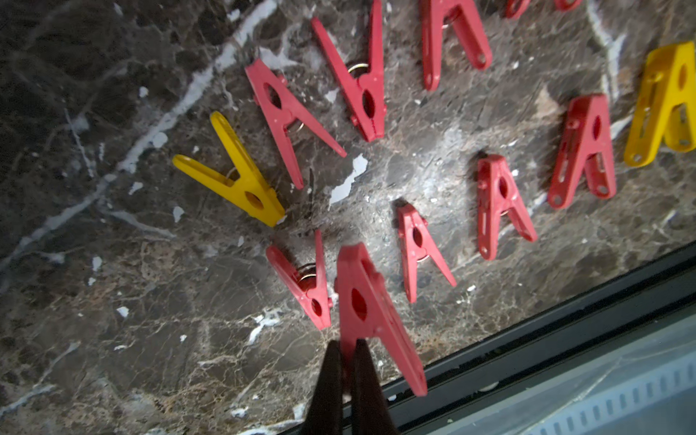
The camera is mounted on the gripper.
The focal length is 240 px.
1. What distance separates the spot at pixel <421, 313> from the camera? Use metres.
Close to 0.162 metres.
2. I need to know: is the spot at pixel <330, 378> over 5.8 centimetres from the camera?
Yes
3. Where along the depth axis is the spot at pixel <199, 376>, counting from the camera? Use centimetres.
The camera is 16.1 centimetres from the spot at pixel <199, 376>.
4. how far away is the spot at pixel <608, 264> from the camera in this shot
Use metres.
About 0.163 metres from the camera.
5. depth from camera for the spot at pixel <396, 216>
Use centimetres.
14.2 centimetres, roughly.
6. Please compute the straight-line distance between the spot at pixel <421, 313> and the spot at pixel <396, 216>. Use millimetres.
Roughly 67 millimetres in a straight line.
